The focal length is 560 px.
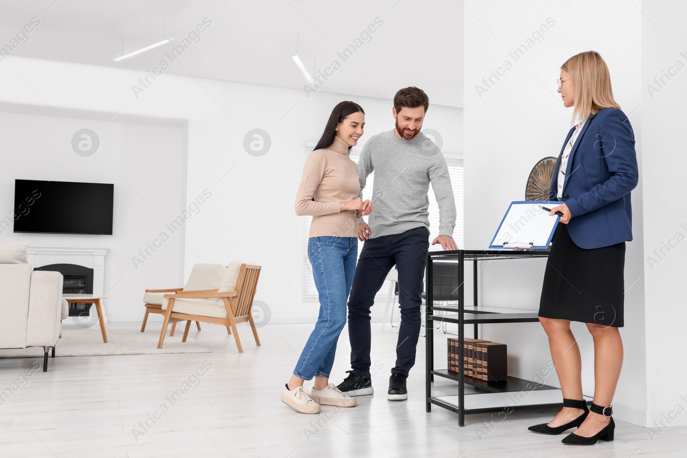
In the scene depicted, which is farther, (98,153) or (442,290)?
(98,153)

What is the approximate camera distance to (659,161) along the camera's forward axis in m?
2.30

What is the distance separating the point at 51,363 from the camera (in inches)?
147

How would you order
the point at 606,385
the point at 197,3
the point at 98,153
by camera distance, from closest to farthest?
the point at 606,385
the point at 197,3
the point at 98,153

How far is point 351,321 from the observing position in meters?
2.80

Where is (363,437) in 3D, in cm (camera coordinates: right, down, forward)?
(7, 76, 202)

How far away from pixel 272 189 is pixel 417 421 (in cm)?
514

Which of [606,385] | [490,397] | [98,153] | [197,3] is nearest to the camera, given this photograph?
[606,385]

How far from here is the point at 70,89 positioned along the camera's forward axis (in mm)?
6531

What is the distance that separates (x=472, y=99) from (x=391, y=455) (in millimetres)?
2208

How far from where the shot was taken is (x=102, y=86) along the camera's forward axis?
665 centimetres

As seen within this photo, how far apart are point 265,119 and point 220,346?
3.40m

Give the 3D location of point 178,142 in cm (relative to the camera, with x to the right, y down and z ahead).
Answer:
(-218, -114, 739)

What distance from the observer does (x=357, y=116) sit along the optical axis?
247cm

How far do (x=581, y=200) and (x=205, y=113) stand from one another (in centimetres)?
578

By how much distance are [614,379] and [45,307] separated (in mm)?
3134

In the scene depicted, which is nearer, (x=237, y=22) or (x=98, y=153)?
(x=237, y=22)

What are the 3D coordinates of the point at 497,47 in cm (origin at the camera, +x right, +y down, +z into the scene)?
(86, -102, 313)

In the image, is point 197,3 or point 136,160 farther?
point 136,160

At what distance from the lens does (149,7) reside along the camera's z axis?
195 inches

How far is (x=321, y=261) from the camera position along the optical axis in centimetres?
239

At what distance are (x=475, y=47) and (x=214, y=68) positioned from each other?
407cm

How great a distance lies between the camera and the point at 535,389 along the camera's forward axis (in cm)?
261
